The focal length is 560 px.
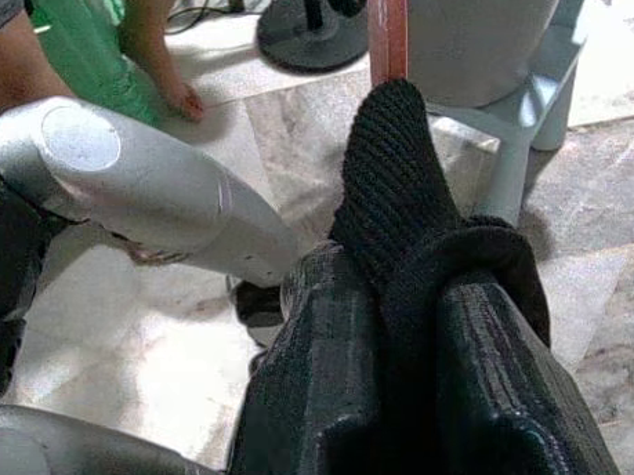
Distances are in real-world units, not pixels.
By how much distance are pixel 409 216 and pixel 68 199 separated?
0.311 meters

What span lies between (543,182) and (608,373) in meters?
0.392

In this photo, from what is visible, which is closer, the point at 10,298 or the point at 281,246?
the point at 10,298

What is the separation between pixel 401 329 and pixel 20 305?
301 mm

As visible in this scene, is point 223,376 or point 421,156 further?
point 223,376

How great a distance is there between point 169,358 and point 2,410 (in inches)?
28.72

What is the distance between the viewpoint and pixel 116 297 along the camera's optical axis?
3.544 ft

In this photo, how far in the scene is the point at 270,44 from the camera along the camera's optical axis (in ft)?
4.413

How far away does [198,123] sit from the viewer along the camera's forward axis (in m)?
1.262

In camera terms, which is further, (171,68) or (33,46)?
(171,68)

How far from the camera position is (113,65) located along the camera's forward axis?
3.463 feet

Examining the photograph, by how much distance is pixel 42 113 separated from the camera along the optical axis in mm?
340

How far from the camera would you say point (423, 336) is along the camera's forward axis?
7.3cm

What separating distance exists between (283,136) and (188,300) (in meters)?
0.406

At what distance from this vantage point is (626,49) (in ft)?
4.097

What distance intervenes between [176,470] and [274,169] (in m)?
0.871

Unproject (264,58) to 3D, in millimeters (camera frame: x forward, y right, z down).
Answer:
(1346, -120, -416)

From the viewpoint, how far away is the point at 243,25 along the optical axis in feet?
4.630

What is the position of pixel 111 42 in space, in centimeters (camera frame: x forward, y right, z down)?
(105.9, -36.9, -35.1)

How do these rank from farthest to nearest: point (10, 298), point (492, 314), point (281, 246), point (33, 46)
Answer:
point (33, 46)
point (281, 246)
point (10, 298)
point (492, 314)

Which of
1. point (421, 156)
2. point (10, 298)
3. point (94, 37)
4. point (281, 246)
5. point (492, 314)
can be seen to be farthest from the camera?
point (94, 37)

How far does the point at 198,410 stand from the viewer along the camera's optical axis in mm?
947

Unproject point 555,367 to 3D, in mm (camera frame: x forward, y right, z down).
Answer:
(65, 29, 16)
